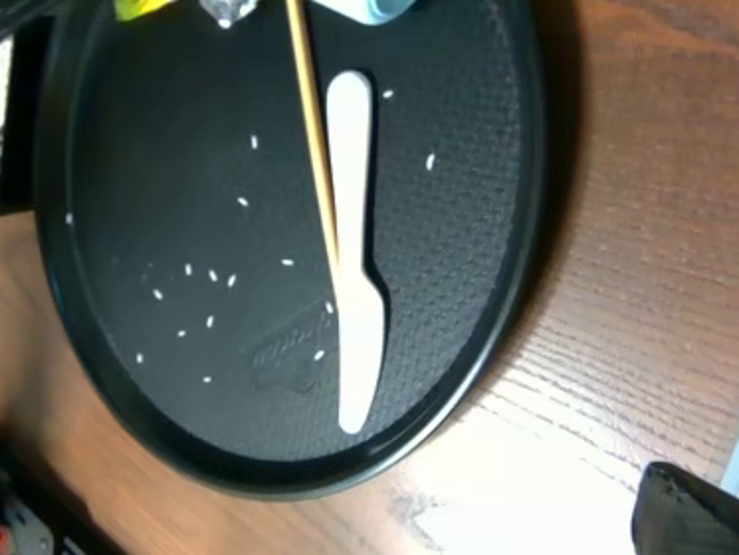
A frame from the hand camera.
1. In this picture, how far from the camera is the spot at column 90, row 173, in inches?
16.8 inches.
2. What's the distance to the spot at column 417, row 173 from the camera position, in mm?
293 millimetres.
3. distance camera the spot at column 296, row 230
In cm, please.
33.3 centimetres.
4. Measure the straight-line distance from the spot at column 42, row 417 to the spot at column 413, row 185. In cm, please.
37.5 centimetres.
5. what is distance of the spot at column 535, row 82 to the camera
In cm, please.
25.2 centimetres.
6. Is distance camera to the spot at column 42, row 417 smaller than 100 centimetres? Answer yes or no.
Yes.
